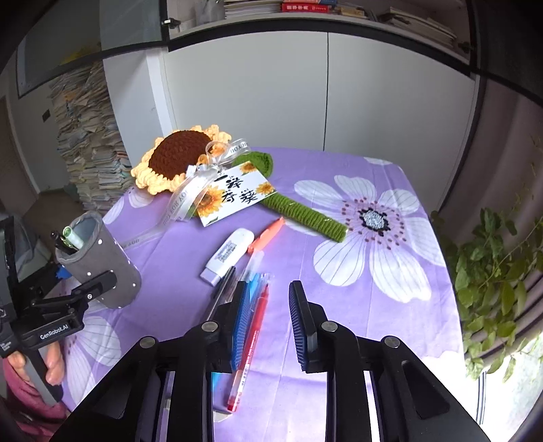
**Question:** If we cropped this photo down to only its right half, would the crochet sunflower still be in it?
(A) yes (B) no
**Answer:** (B)

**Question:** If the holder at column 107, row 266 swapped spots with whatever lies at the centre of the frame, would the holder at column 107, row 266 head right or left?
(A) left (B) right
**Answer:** (B)

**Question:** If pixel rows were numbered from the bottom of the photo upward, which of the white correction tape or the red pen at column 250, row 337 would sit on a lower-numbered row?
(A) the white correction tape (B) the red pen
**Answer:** (B)

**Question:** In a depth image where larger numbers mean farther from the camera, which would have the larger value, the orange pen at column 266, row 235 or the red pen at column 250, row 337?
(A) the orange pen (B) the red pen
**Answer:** (A)

